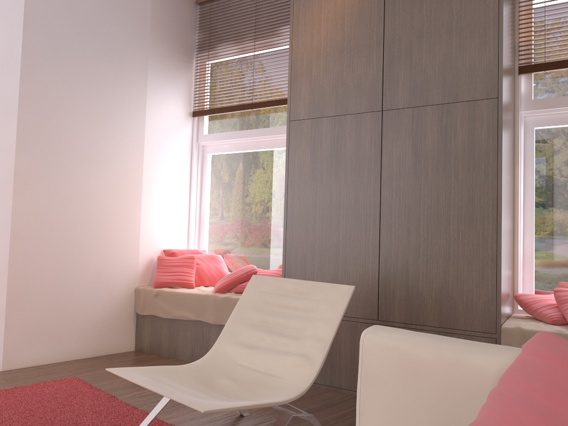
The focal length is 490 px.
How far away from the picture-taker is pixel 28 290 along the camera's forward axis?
351 cm

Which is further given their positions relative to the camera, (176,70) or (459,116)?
(176,70)

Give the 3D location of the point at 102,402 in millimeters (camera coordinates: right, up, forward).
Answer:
(-1025, -1069, 2776)

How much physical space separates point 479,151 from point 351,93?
91 centimetres

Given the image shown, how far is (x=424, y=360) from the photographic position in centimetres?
108

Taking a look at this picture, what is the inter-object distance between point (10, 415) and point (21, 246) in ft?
4.36

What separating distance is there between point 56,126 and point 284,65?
1889mm

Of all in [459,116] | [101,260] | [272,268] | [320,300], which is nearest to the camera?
[320,300]

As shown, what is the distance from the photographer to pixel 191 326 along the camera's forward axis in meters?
3.81

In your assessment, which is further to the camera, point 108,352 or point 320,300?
point 108,352

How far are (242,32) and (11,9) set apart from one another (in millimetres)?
1855

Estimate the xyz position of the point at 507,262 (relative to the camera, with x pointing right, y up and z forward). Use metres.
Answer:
(1.33, -0.29, 2.93)

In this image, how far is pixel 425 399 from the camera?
107 centimetres

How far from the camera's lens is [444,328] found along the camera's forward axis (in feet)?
9.33

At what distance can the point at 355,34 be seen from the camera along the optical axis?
10.7 feet

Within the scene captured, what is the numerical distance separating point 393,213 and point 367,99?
77cm

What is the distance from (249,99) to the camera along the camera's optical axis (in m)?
4.48

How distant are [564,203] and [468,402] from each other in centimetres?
267

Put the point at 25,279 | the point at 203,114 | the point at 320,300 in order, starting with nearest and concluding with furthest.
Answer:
the point at 320,300
the point at 25,279
the point at 203,114

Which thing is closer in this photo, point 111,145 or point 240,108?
point 111,145

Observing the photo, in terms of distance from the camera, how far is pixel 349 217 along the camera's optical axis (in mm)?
3190

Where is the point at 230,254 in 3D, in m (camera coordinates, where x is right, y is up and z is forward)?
(-0.50, -0.38, 4.56)

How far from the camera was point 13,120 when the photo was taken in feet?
11.4
